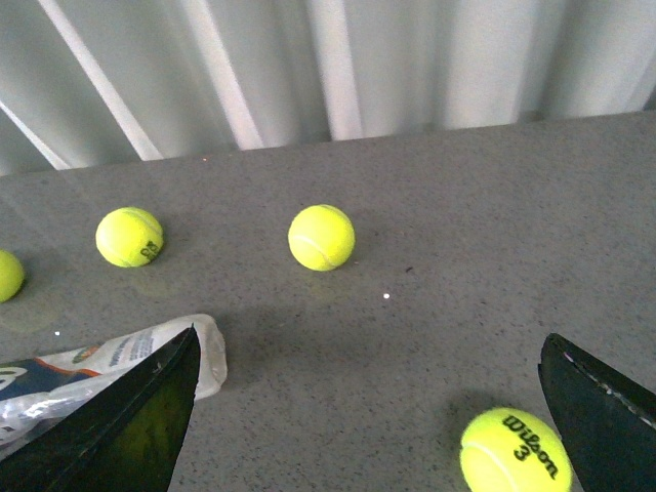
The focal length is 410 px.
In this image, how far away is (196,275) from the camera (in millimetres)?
462

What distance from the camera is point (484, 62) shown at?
1.555ft

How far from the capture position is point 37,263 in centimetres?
51.5

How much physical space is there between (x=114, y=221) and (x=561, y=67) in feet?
1.86

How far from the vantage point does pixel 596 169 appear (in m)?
0.47

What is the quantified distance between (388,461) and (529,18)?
1.492 ft

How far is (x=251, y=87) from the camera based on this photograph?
1.688 ft

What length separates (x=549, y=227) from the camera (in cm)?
42.9

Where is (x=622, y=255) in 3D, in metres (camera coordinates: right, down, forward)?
(0.286, 0.005, 0.393)

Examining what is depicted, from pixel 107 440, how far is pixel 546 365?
94 millimetres

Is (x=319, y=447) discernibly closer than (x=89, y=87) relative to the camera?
Yes

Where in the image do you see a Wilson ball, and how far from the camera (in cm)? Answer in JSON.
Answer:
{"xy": [513, 453], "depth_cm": 25.7}

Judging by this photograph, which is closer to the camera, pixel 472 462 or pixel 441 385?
pixel 472 462

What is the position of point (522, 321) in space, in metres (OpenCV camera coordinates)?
(0.176, 0.064, 0.368)

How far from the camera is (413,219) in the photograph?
464 mm

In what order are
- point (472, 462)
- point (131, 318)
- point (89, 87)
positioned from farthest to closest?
1. point (89, 87)
2. point (131, 318)
3. point (472, 462)

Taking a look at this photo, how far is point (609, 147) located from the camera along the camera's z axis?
488 mm

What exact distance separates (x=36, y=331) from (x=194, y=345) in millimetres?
464
